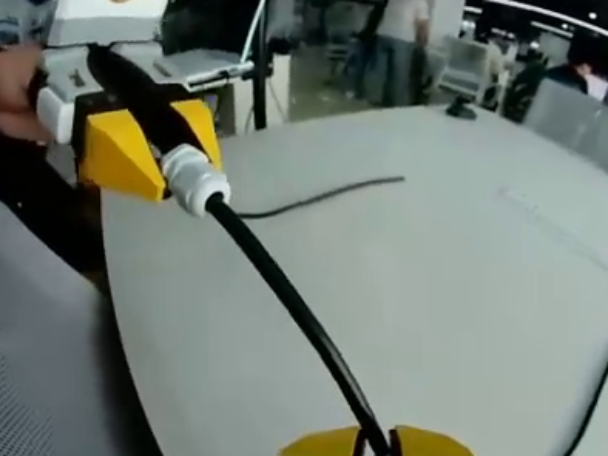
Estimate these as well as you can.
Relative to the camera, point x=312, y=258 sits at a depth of 35 centimetres.
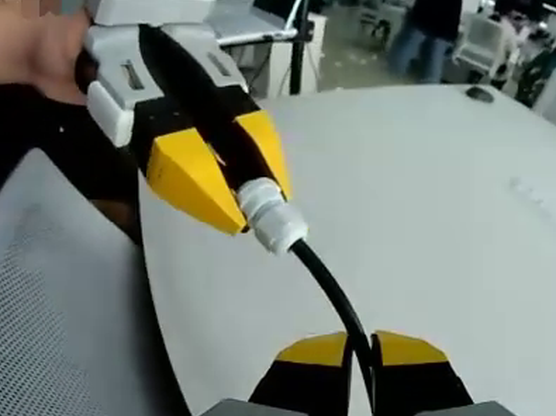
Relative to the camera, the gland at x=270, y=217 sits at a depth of 12 centimetres.
